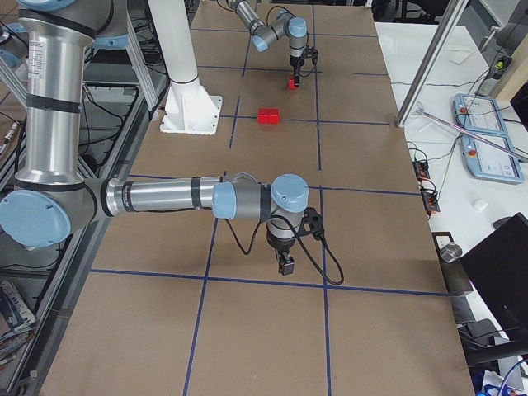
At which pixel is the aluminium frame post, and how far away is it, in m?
(453, 13), 1.019 m
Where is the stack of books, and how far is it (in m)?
(17, 324), 1.521 m
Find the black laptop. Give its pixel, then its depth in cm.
(498, 267), 85.6 cm
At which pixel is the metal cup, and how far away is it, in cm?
(450, 252), 108.9 cm
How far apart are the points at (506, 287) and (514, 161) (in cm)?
85.1
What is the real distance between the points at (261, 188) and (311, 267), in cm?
53.4
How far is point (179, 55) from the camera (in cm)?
117.7
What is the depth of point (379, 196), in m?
1.22
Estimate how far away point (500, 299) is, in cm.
88.1
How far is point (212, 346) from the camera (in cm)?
90.6
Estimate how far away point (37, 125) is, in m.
0.56
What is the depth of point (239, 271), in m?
1.04
